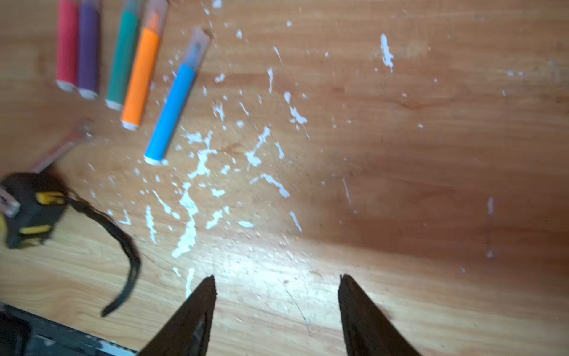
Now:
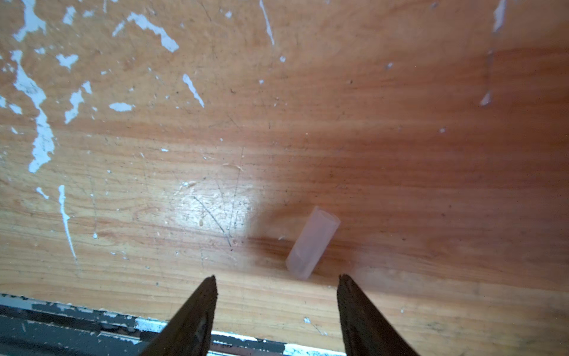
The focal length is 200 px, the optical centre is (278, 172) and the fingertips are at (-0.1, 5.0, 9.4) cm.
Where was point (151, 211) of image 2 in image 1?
[253, 296]
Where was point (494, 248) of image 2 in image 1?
out of view
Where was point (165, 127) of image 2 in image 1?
[273, 241]
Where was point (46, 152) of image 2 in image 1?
[188, 245]
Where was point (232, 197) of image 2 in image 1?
[314, 295]
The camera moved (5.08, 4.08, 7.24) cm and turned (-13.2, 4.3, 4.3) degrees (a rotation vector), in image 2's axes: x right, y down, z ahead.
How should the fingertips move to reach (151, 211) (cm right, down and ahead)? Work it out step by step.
Match in image 1: (253, 296)
Lens distortion: small
Corrected for the turn = (253, 296) rotated by (13.2, -4.3, -4.3) degrees = (248, 242)
Parallax in x = 248 - 151 = 97 px
Pixels from centre = 248 - 278 = -30 px
Depth = (focal length * move right - pixels from centre * move ahead) / parallax = (200 * 5.08 - (-30) * 7.24) / 97 = (1016 - (-217.2)) / 97 = 1233.2 / 97 = 12.7 cm
Right of the camera ≈ -8.0 cm
Down from the camera ≈ 2.3 cm
Offset = (right, down, depth) - fingertips = (-8.0, 2.3, 12.7) - (-0.1, 5.0, 9.4) = (-7.9, -2.7, 3.3) cm
Between the fingers? no
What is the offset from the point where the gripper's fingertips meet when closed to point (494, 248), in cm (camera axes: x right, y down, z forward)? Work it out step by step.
Match in image 1: out of view, so can't triangulate
Depth by eye ≈ 10.4 cm
Right of the camera ≈ 11.3 cm
Down from the camera ≈ 3.7 cm
Offset = (right, down, depth) - fingertips = (11.3, 3.7, 10.4) - (-0.1, 5.0, 9.4) = (11.4, -1.3, 1.0) cm
Between the fingers? no
